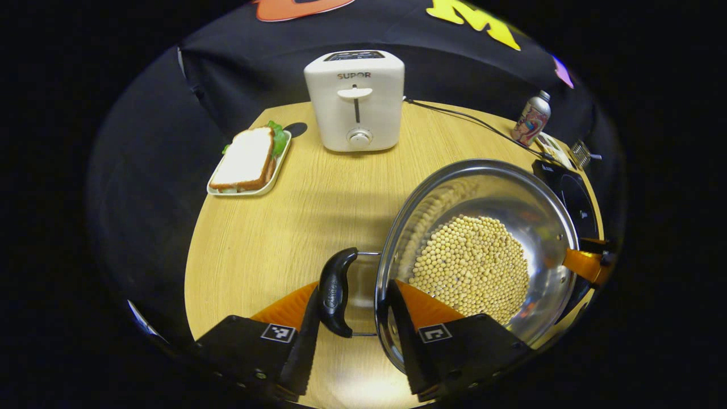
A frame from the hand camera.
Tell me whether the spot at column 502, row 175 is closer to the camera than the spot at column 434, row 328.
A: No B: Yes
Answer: A
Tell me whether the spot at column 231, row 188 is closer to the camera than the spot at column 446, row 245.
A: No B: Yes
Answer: A
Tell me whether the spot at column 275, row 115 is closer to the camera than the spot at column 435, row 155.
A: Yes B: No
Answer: B
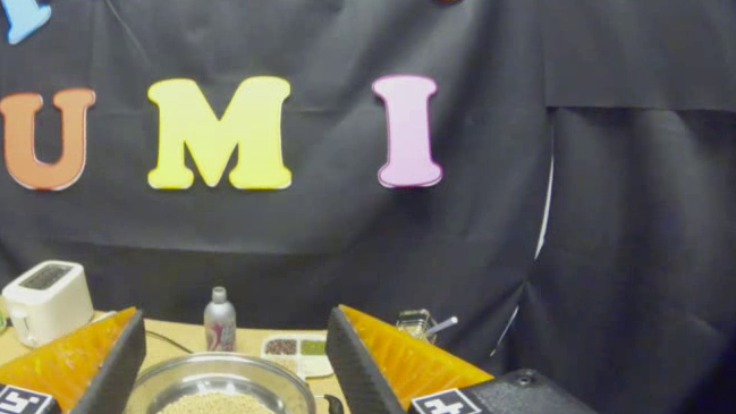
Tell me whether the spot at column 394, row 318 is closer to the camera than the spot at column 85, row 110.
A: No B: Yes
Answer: A
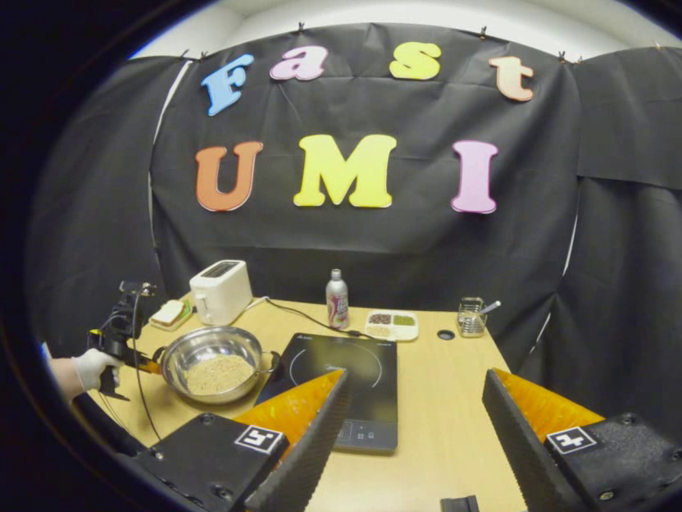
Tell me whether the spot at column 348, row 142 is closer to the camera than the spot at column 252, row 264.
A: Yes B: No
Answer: A
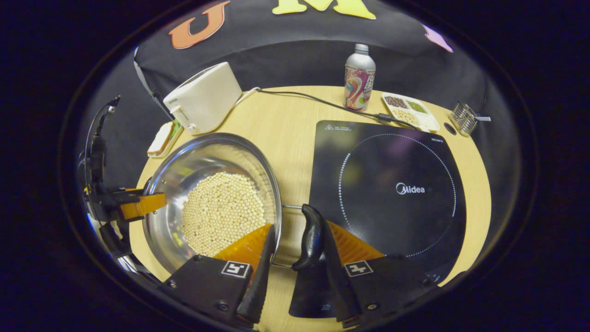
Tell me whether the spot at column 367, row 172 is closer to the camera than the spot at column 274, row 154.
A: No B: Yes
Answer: B
